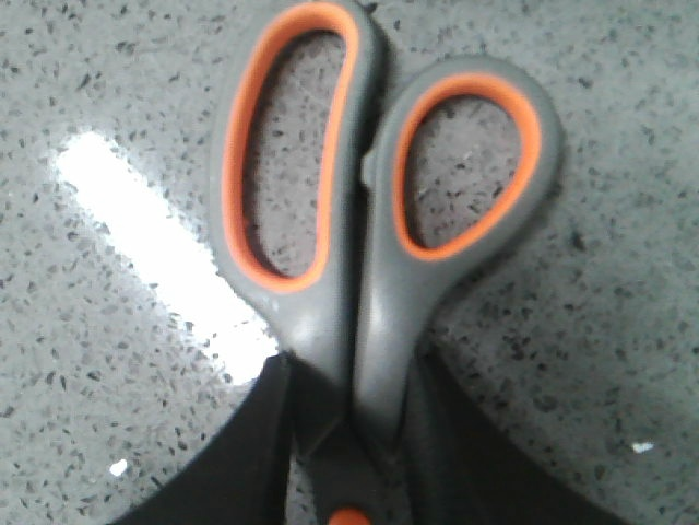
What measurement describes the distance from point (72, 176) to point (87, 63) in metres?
0.027

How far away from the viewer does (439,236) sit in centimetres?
12.6

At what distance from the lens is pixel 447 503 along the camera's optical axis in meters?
0.074

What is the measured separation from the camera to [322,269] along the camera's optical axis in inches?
4.34

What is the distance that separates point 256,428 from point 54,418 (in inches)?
2.79

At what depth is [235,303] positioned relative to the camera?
126mm

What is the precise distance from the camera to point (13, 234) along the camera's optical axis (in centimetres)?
12.9

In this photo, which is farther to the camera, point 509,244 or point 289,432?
point 509,244

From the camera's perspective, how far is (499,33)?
127mm

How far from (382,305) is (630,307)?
61 millimetres

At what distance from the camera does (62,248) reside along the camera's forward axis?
0.421ft

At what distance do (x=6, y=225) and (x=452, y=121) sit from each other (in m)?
0.109

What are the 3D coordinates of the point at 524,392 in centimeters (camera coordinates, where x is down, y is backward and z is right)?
(3.3, -12.5, 4.0)

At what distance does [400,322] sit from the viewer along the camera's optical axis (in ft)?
0.362

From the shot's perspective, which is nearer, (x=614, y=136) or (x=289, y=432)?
(x=289, y=432)

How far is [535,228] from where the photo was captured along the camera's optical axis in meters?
0.126

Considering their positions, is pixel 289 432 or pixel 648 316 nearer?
pixel 289 432

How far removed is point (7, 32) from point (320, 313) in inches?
4.05

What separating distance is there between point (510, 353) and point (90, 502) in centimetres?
10.5

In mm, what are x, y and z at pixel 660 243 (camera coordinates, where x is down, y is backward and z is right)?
(-2, -126, 71)

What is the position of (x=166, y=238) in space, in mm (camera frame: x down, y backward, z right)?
(-3, -127, -44)
